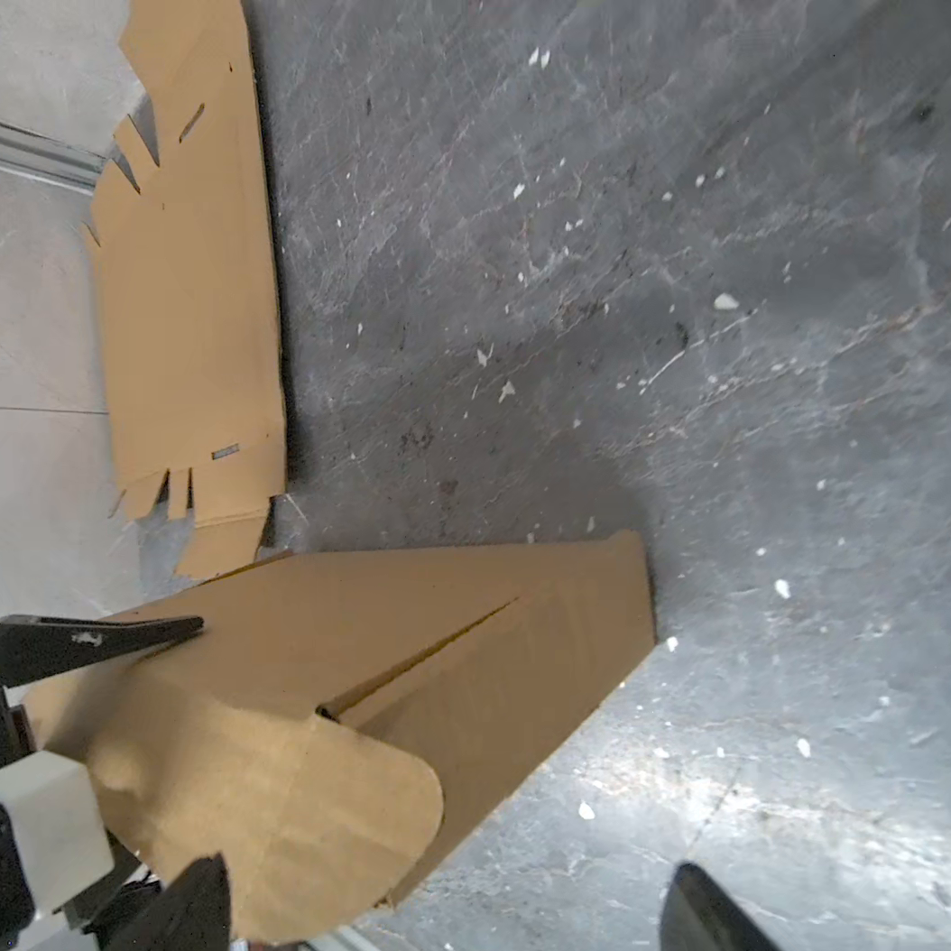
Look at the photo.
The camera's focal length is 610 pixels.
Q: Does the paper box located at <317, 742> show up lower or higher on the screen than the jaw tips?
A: Higher
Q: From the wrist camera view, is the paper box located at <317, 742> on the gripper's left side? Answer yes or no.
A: Yes
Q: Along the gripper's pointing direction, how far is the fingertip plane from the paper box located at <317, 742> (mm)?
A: 44 mm
